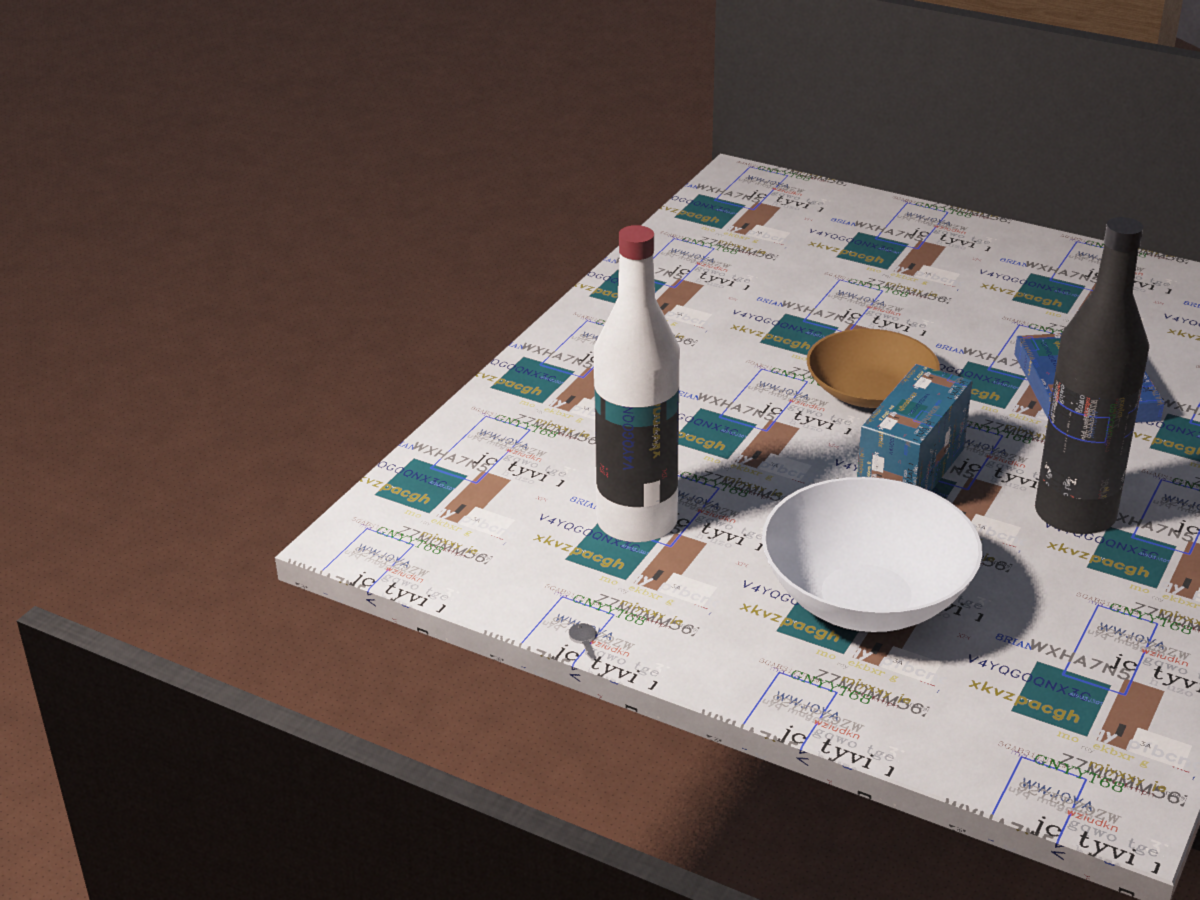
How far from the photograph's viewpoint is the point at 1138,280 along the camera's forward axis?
205.6 centimetres

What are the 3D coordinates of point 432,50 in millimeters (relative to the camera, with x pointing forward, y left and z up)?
(4876, 449, 1071)

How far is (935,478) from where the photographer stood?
5.694ft

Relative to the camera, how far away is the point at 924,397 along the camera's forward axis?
1.722 m

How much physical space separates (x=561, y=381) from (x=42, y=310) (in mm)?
2209

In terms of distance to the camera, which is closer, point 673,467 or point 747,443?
point 673,467

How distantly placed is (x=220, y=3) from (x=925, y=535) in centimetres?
402.3

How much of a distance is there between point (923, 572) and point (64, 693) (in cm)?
73.9

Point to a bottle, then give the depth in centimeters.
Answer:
(636, 403), 159.1 centimeters

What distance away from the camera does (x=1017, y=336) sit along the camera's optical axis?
1917 millimetres

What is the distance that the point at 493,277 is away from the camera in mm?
3879

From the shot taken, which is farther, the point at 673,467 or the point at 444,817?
the point at 673,467

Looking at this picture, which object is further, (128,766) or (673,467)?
(673,467)

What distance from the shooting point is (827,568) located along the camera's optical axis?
1.636 metres

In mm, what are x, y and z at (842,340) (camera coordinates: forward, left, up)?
(1914, -255, 115)

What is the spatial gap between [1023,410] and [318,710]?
1.359 meters

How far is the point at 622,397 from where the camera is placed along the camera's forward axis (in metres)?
1.590

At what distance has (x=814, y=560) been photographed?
1637 mm
